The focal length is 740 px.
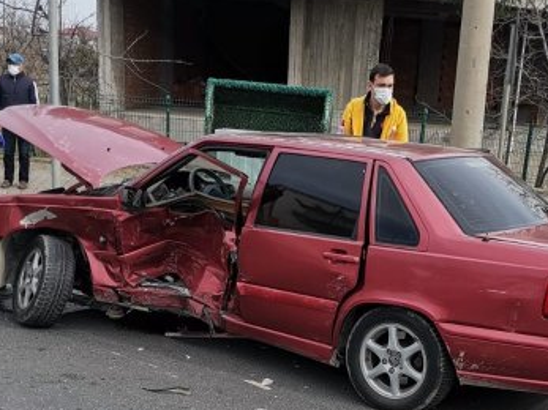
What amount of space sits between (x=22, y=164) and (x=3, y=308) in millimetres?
5813

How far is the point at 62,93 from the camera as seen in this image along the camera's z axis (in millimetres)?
16166

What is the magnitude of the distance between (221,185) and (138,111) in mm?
12003

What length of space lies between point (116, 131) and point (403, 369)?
3.13 metres

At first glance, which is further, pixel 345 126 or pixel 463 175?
pixel 345 126

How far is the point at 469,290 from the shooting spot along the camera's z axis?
3548 mm

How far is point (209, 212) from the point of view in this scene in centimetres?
484

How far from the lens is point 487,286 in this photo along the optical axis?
350cm

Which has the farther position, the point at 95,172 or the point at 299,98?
the point at 299,98

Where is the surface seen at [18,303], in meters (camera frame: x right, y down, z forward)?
(-1.79, 0.70, 5.40)

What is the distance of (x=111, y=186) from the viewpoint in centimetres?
543

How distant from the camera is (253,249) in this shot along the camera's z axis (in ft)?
14.5

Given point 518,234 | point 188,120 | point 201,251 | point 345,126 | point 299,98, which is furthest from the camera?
point 188,120

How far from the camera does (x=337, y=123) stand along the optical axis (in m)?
16.1

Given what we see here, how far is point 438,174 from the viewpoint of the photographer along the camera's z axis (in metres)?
4.05

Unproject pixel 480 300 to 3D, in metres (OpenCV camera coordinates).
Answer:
(1.01, 0.47, 3.52)

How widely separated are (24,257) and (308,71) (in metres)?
12.7

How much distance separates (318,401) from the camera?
4.13 meters

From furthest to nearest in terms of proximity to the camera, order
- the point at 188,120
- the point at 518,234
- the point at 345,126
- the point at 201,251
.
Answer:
the point at 188,120 > the point at 345,126 > the point at 201,251 > the point at 518,234

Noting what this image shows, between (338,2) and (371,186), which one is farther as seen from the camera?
(338,2)

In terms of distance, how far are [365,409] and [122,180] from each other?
253cm

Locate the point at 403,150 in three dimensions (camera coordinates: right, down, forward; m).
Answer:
(0.76, -0.32, 4.25)

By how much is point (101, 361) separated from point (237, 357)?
0.85 meters
